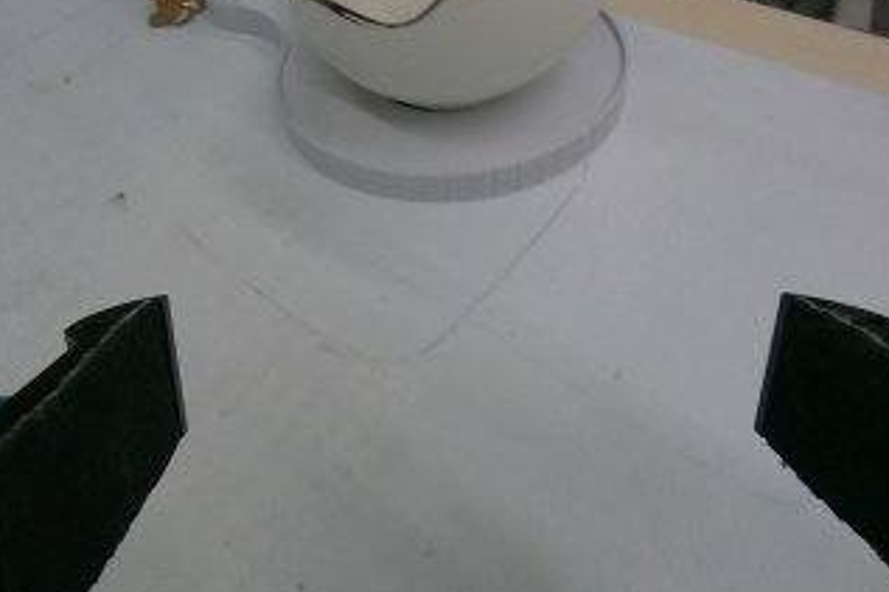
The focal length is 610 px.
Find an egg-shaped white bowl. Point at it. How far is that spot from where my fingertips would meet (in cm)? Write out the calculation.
Where the fingertips would meet: at (452, 329), depth: about 11.2 cm
Egg-shaped white bowl: at (438, 32), depth: about 20.9 cm
Ahead = object depth - fingertip depth = 20.9 - 11.2 = 9.7 cm
Right of the fingertips: about 0.3 cm
Down from the fingertips: about -9.6 cm
Distance = sqrt(ahead^2 + right^2 + down^2) = sqrt(9.7^2 + 0.3^2 + (-9.6)^2) = 13.7 cm
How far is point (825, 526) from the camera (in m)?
0.170
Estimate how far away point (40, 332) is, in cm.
23.7
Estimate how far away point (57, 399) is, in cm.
6.5
